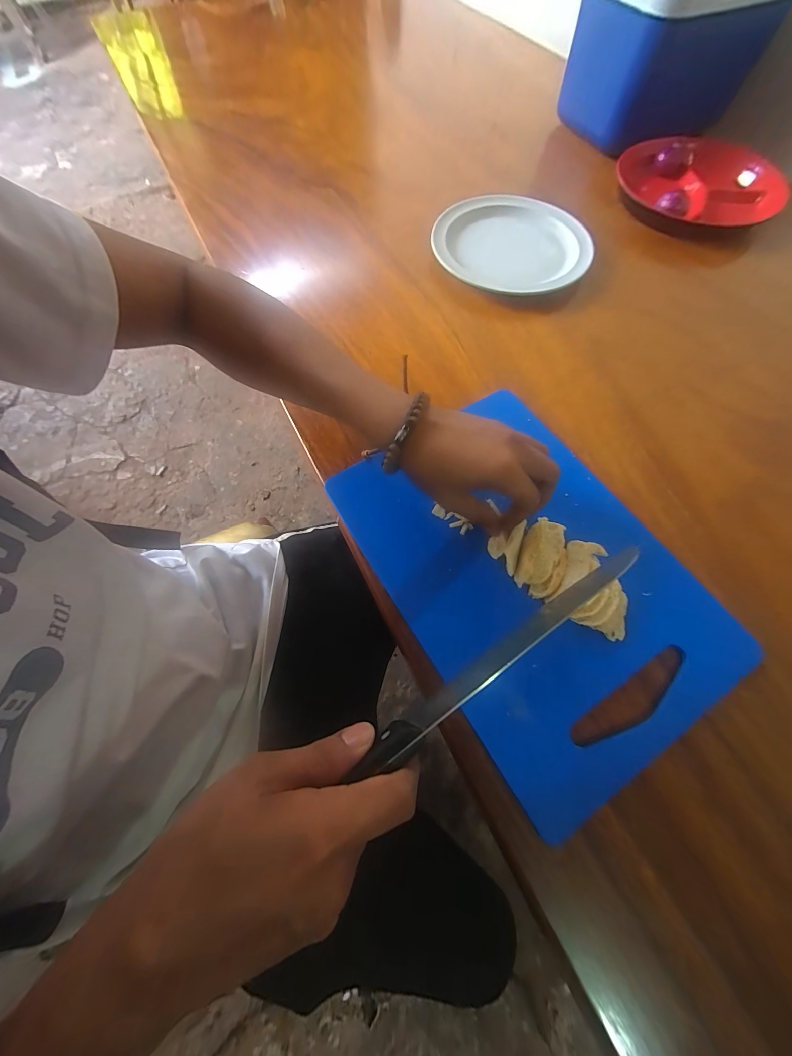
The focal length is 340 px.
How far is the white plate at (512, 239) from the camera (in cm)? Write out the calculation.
Opposite edges: (433, 226), (591, 266)
Physical size ≈ 23.0 cm
Size in pixels = sqrt((591 - 433)^2 + (266 - 226)^2) = 163 px
Distance from the camera = focal length * physical size / size in pixels = 340 * 23.0 / 163 = 48.0 cm
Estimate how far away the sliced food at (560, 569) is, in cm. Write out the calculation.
Opposite edges: (489, 538), (626, 615)
Physical size ≈ 13.7 cm
Size in pixels = sqrt((626 - 489)^2 + (615 - 538)^2) = 157 px
Distance from the camera = focal length * physical size / size in pixels = 340 * 13.7 / 157 = 29.7 cm
